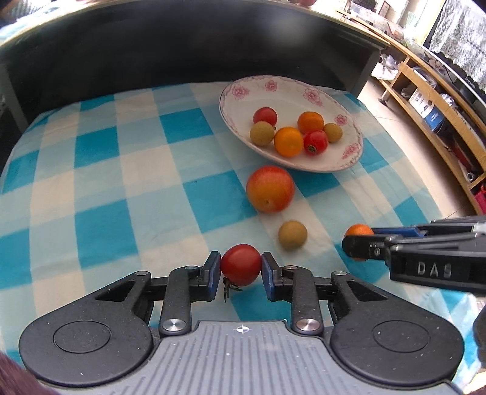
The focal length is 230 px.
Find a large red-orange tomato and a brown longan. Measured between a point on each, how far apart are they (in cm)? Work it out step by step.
Large red-orange tomato: at (269, 188), depth ≈ 18.5 cm
Brown longan: at (292, 235), depth ≈ 18.2 cm
Difference across the image ≈ 4.2 cm
Depth difference = 18.5 - 18.2 = 0.3 cm
Total distance = sqrt(difference across the image^2 + depth difference^2) = sqrt(4.2^2 + 0.3^2) = 4.2 cm
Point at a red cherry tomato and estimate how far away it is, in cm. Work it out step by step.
Location: (241, 264)
Edge pixels: (227, 279), (256, 249)
Apparent size = sqrt((256 - 227)^2 + (279 - 249)^2) = 42 px
True size ≈ 2.7 cm
Distance = focal length * true size / apparent size = 230 * 2.7 / 42 = 14.8 cm
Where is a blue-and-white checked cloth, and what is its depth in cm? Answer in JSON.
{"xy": [121, 182], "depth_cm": 19.6}
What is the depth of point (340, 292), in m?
0.082
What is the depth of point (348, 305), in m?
0.070
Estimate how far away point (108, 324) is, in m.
0.055
